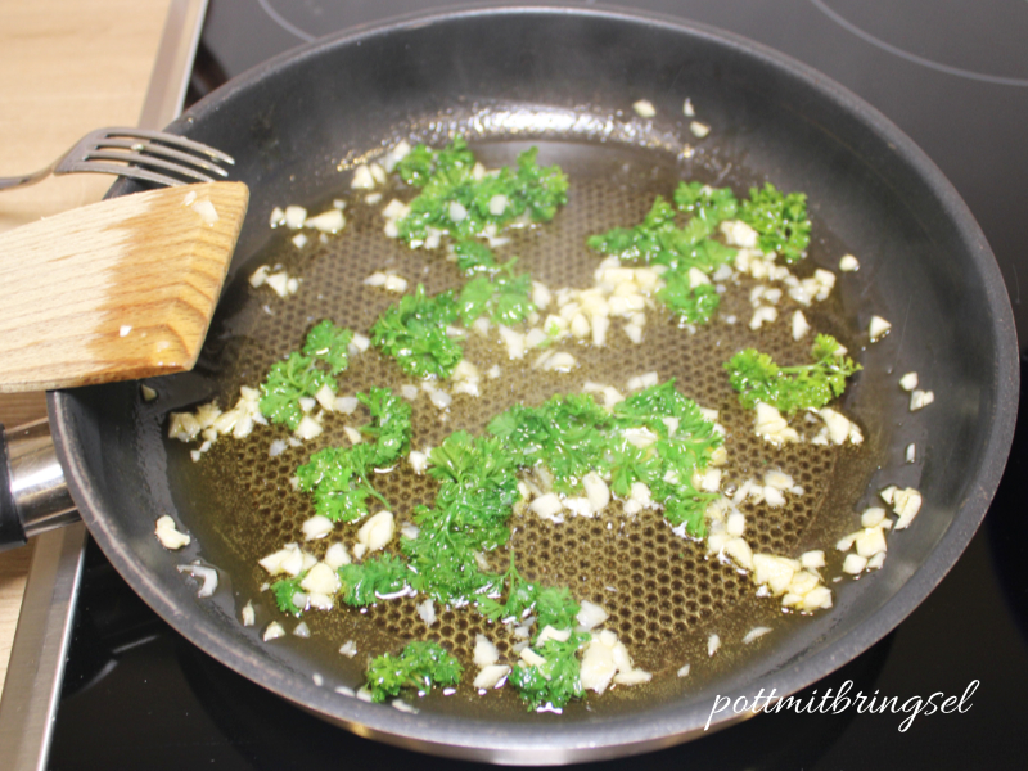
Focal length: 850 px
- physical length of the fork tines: 2.1 inches
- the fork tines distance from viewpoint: 11.0 inches
